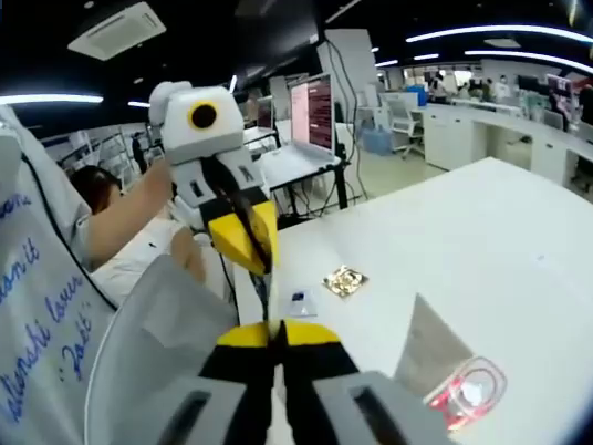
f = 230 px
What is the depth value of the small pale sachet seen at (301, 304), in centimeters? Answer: As far as I can tell, the small pale sachet seen at (301, 304) is 38.2 cm from the camera.
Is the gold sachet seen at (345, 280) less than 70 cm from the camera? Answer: Yes.
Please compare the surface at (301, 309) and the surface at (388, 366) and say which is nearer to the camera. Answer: Depth-wise, of the surface at (301, 309) and the surface at (388, 366), the nearer is the surface at (388, 366).
